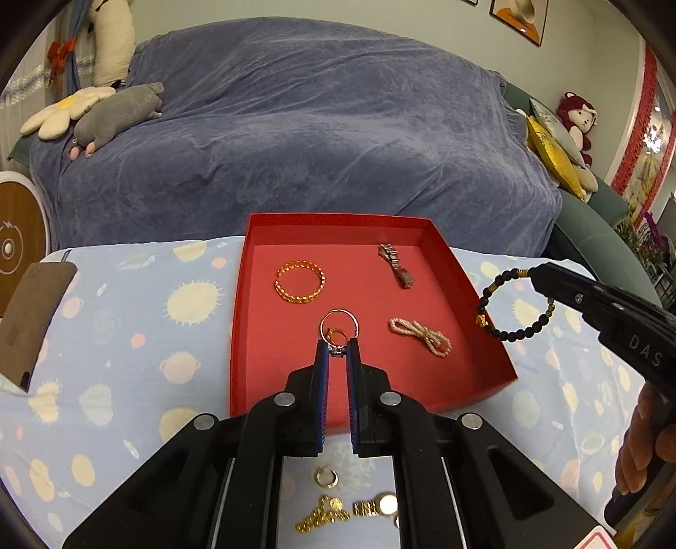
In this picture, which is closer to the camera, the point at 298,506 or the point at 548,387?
the point at 298,506

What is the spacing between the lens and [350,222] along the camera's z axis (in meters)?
0.329

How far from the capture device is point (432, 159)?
733mm

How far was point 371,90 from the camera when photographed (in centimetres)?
85.9

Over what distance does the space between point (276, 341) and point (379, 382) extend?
0.573ft

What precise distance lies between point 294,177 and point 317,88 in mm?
501

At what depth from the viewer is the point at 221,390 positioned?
0.653ft

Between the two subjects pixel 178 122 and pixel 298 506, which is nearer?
pixel 298 506

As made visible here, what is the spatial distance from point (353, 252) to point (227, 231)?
0.544m

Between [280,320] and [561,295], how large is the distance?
9.56 inches

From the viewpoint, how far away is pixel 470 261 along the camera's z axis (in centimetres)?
37.7

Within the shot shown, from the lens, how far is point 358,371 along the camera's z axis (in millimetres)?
92

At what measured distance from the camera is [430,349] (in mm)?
256

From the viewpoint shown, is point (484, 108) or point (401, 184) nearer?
point (401, 184)

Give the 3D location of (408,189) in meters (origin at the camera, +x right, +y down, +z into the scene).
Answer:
(0.209, -0.286, 0.741)

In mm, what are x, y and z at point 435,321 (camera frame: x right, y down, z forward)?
(111, 43, 286)

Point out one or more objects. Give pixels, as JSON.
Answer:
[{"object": "silver hoop earring", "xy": [339, 324]}, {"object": "red tray", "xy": [485, 338]}]

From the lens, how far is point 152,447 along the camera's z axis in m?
0.146
